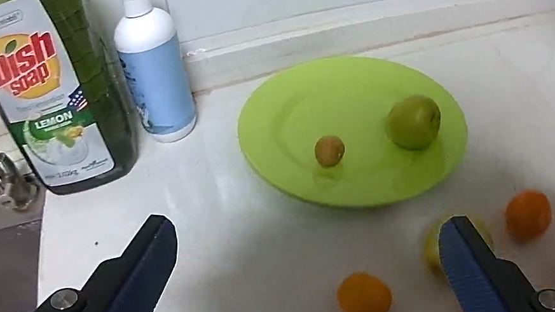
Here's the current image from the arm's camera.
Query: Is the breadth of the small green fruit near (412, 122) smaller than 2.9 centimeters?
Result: no
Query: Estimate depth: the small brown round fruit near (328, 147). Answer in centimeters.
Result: 33.7
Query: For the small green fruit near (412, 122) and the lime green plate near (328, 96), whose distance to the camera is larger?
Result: lime green plate
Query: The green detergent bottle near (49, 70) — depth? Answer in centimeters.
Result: 25.7
